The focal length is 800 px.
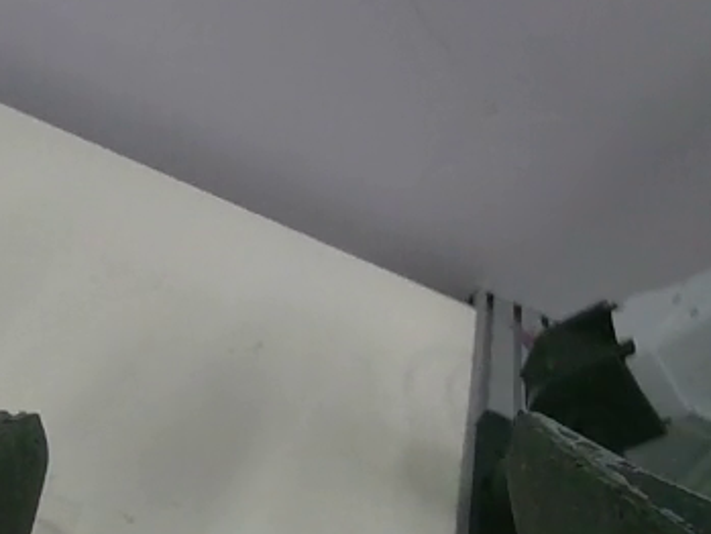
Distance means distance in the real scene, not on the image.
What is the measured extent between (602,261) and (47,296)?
1.689 feet

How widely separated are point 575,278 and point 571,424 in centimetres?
34.8

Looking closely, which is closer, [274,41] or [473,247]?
[274,41]

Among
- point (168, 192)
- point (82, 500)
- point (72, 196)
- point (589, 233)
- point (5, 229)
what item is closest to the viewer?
point (82, 500)

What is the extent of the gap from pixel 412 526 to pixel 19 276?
1.056ft

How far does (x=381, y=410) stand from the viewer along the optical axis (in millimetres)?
583

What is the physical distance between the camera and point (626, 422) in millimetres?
468

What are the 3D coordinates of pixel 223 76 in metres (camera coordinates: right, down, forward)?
(-0.127, -0.180, 0.766)

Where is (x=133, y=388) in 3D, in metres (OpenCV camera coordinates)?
(-0.143, 0.078, 0.500)

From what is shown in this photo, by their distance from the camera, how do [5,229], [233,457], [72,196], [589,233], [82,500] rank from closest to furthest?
[82,500] < [233,457] < [5,229] < [72,196] < [589,233]

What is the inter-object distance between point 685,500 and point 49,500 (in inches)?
14.80

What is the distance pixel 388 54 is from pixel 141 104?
0.246 meters

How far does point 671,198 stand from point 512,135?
15.3 cm

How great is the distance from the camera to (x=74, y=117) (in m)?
0.802

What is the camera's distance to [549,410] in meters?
0.475

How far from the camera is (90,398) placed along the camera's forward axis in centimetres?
47.7

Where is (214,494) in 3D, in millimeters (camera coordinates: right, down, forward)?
(-82, 133, 453)

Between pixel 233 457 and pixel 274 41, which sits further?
pixel 274 41

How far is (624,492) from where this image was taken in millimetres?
104

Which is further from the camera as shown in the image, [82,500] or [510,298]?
[510,298]

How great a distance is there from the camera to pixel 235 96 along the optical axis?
773 mm

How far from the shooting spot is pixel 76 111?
80.0cm

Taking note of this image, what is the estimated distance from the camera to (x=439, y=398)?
624 mm
